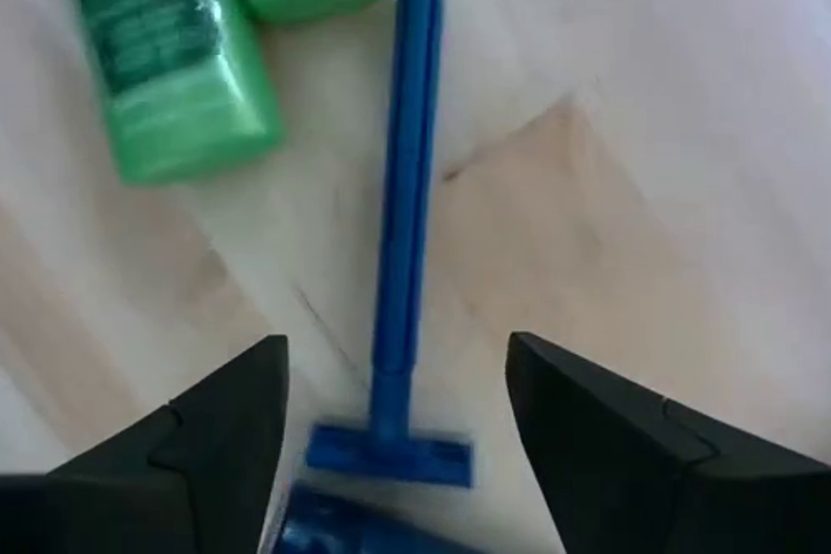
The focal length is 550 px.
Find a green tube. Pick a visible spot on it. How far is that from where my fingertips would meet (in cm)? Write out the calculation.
Where the fingertips would meet: pixel (411, 365), depth ~ 10.9 cm
Green tube: pixel (173, 50), depth ~ 10.4 cm
Forward = object depth - fingertip depth = 10.4 - 10.9 = -0.5 cm
Right of the fingertips ~ -4.6 cm
Down from the fingertips ~ -6.1 cm
Total distance = sqrt(forward**2 + right**2 + down**2) = sqrt((-0.5)**2 + (-4.6)**2 + (-6.1)**2) = 7.7 cm
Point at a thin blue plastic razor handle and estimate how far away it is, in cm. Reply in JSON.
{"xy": [417, 47], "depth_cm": 11.3}
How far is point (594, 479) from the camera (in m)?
0.082
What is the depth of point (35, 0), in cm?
13.5
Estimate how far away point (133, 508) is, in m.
0.048
